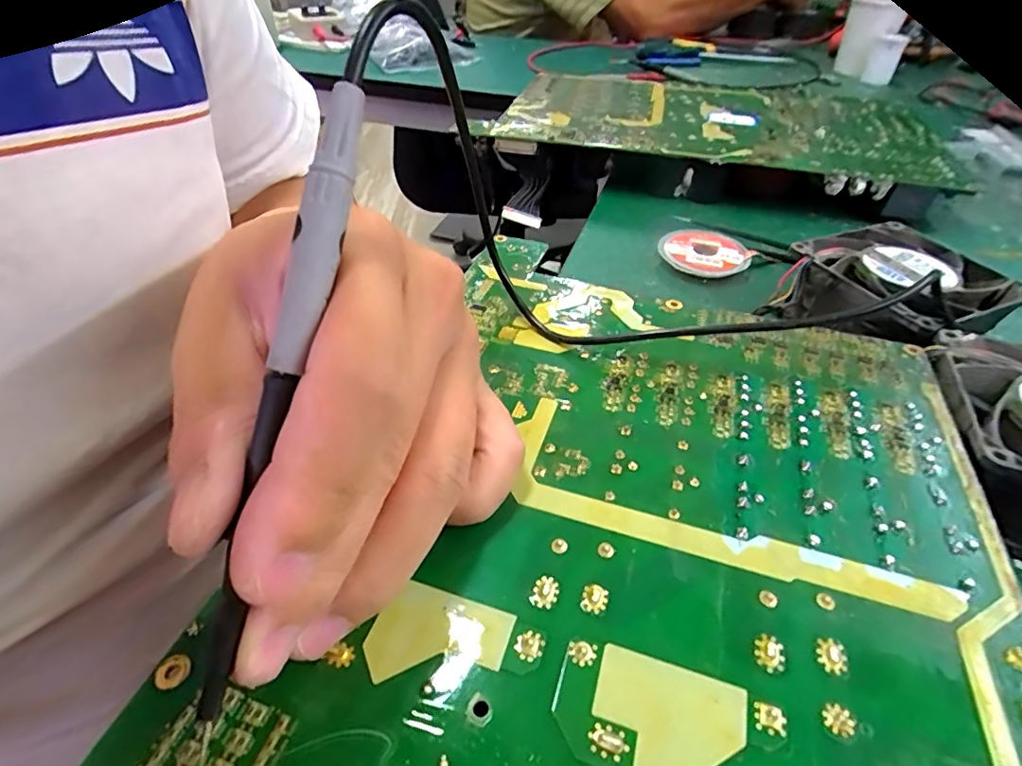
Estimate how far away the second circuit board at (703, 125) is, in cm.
45.5
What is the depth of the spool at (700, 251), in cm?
33.0
